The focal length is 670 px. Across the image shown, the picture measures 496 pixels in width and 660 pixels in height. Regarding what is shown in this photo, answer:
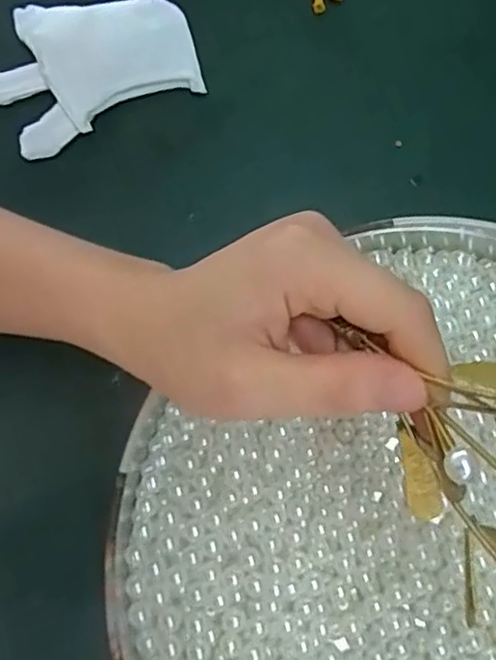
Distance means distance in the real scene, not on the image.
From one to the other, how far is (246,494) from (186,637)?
60 mm

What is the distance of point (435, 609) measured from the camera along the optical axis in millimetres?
303

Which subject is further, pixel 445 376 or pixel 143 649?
pixel 143 649

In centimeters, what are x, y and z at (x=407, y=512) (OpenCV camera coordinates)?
(7.2, 7.9, 30.8)

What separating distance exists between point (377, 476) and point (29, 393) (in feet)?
0.56

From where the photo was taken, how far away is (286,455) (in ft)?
1.03

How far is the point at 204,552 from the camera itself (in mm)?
304

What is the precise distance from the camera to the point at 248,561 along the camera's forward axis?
0.992 feet

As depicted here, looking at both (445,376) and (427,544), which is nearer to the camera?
(445,376)

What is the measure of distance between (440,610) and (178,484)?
12.5 centimetres

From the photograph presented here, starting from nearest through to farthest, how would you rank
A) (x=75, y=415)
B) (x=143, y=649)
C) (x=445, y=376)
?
(x=445, y=376), (x=143, y=649), (x=75, y=415)

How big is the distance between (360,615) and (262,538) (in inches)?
2.01

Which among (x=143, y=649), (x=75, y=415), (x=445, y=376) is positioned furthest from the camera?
(x=75, y=415)

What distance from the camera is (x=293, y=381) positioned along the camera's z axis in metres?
0.20

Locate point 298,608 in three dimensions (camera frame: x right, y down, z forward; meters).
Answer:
(0.022, 0.113, 0.297)

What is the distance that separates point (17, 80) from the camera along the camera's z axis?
36.9cm

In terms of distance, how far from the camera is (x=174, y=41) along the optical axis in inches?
14.08

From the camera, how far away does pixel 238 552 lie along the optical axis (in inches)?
11.98

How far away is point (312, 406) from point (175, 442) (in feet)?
0.42

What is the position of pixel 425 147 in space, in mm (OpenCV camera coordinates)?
(100, -103, 358)

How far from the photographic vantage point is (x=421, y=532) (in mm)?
307

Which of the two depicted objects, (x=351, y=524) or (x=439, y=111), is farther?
(x=439, y=111)

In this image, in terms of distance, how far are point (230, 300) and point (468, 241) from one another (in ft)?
0.55
